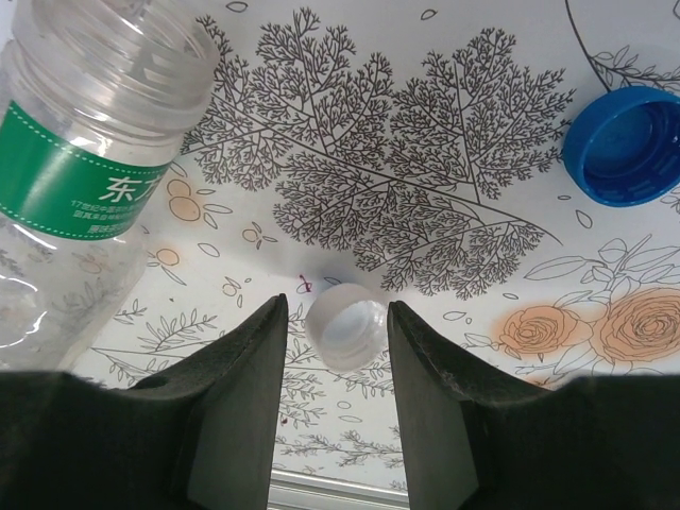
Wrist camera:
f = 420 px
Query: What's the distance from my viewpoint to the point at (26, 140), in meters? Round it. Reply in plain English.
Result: From the viewpoint of this photo, the point at (26, 140) is 0.09 m away.
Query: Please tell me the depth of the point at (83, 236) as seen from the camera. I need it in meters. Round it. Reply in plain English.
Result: The point at (83, 236) is at a depth of 0.11 m.
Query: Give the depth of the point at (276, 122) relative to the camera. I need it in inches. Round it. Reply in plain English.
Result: Relative to the camera, the point at (276, 122) sits at a depth of 5 in.
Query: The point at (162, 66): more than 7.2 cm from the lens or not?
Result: yes
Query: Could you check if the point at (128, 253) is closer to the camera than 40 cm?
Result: yes
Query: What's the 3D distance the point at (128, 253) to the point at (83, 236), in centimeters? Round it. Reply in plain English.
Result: The segment joining the point at (128, 253) and the point at (83, 236) has a length of 6 cm.
